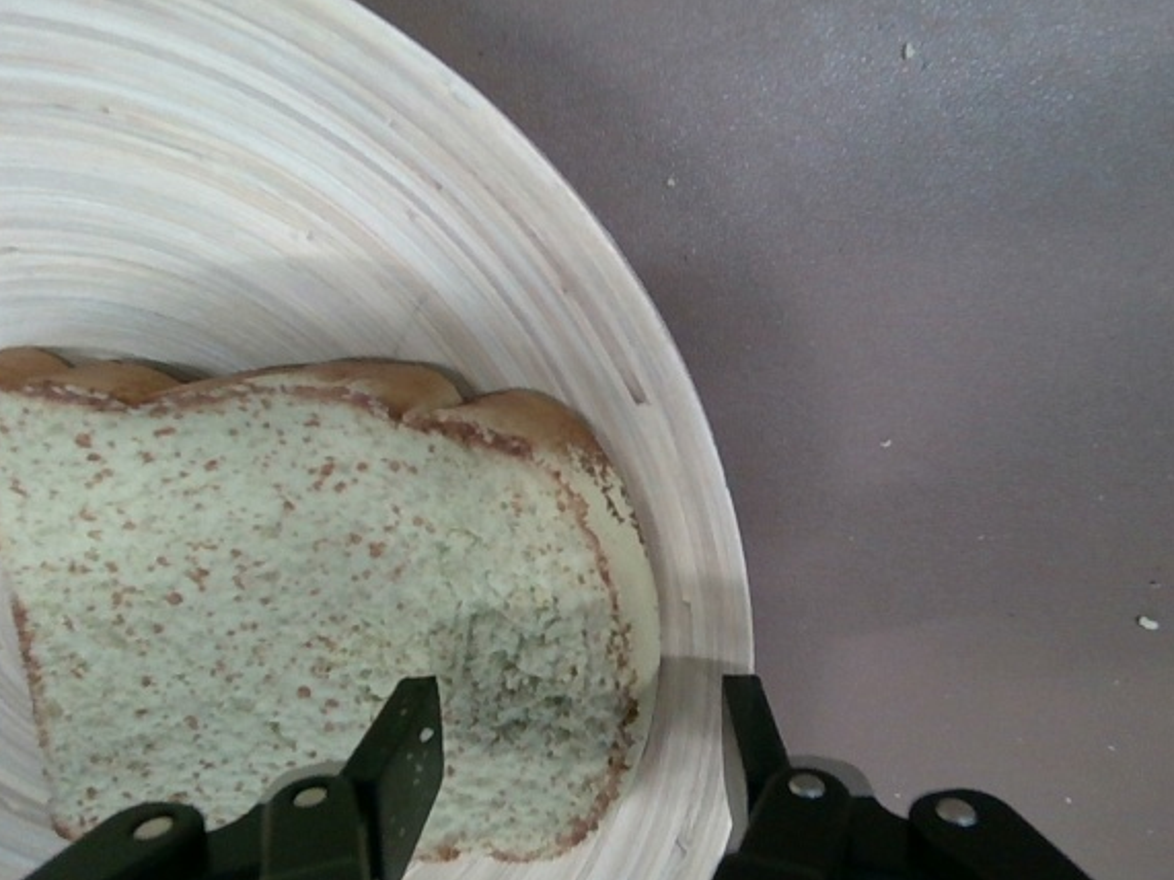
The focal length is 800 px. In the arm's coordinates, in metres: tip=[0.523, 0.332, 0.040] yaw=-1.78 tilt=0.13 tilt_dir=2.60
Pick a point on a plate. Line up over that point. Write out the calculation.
Plate: at (227, 173)
Where the gripper would land: (579, 712)
Error right in the image ≈ -0.068 m
Error up in the image ≈ 0.108 m
Image right, in the arm's axes = (cos(yaw), sin(yaw)) = (cos(-1.78), sin(-1.78)) = (-0.208, -0.978)
Image up, in the arm's axes = (-sin(yaw), cos(yaw)) = (0.978, -0.208)
Move = error right * image right + error up * image up = -0.068 * (-0.208, -0.978) + 0.108 * (0.978, -0.208) = (0.120, 0.044) m
New position = tip + move = (0.523, 0.332) + (0.120, 0.044) = (0.643, 0.376) m
Length of the move = sqrt(0.120^2 + 0.044^2) = 0.128 m
Lined up before the move (within 0.02 m)? 0.128 >= 0.02, so no
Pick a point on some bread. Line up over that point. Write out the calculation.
Bread: at (241, 552)
Where the gripper would land: (579, 712)
Error right in the image ≈ -0.071 m
Error up in the image ≈ 0.032 m
Image right, in the arm's axes = (cos(yaw), sin(yaw)) = (cos(-1.78), sin(-1.78)) = (-0.208, -0.978)
Image up, in the arm's axes = (-sin(yaw), cos(yaw)) = (0.978, -0.208)
Move = error right * image right + error up * image up = -0.071 * (-0.208, -0.978) + 0.032 * (0.978, -0.208) = (0.046, 0.063) m
New position = tip + move = (0.523, 0.332) + (0.046, 0.063) = (0.569, 0.395) m
Length of the move = sqrt(0.046^2 + 0.063^2) = 0.078 m
Lined up before the move (within 0.02 m)? 0.078 >= 0.02, so no
